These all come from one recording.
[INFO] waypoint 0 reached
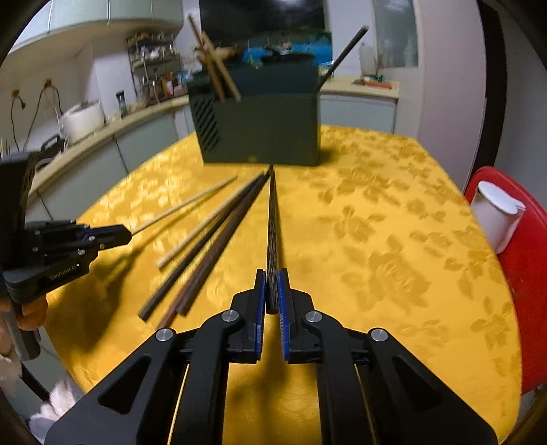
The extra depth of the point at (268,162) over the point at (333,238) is 13.3 centimetres.
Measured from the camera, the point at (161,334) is 6.2 centimetres away.
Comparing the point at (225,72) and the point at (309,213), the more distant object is the point at (225,72).
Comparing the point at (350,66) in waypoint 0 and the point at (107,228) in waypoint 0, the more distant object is the point at (350,66) in waypoint 0.
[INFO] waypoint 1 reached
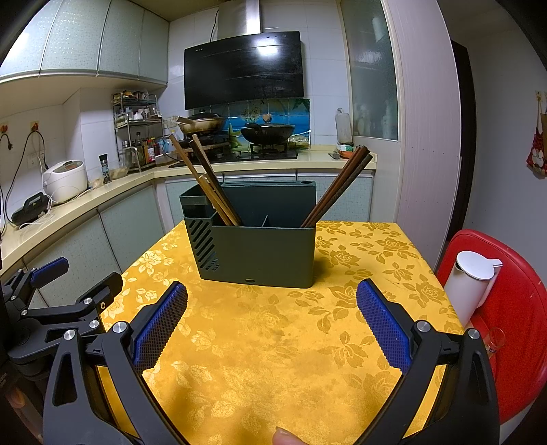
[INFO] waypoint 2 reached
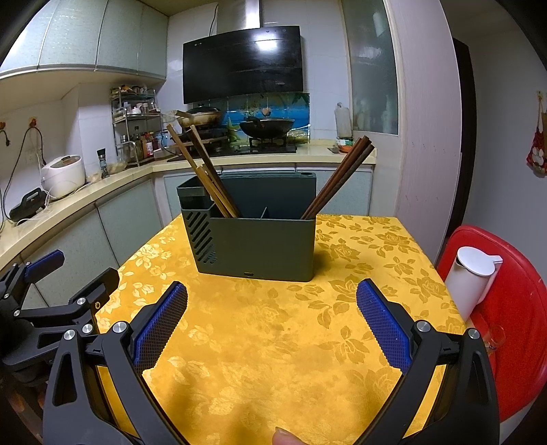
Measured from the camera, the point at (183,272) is 36.5 centimetres away.
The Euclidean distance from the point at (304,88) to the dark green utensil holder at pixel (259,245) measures 136.2 centimetres.
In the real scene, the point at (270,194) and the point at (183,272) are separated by 21.9 centimetres, point to point.
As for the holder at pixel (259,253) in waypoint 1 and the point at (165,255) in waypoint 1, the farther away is the point at (165,255) in waypoint 1.
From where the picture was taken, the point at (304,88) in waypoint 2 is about 123.2 centimetres away.
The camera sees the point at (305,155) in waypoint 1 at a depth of 112.8 centimetres.
